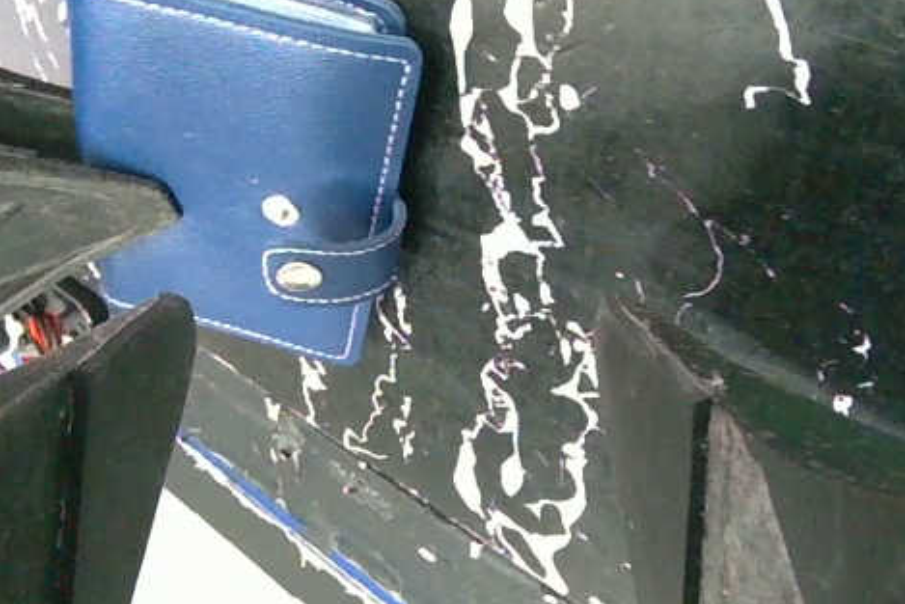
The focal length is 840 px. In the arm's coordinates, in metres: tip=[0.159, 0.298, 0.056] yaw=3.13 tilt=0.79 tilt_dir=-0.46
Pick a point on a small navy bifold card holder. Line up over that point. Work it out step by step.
Small navy bifold card holder: pixel (246, 60)
Going straight down, the gripper lands at: (529, 216)
Gap right in the image ≈ -0.050 m
Gap up in the image ≈ 0.030 m
Image right, in the arm's axes = (cos(yaw), sin(yaw)) = (cos(3.13), sin(3.13)) = (-1.000, 0.012)
Image up, in the arm's axes = (-sin(yaw), cos(yaw)) = (-0.012, -1.000)
Move = gap right · image right + gap up · image up = -0.050 · (-1.000, 0.012) + 0.030 · (-0.012, -1.000) = (0.050, -0.031) m
New position = tip + move = (0.159, 0.298) + (0.050, -0.031) = (0.209, 0.267) m
Distance to move = √(0.050² + (-0.031)²) = 0.059 m
Lined up before moving (within 0.02 m)? 0.059 ≥ 0.02, so no
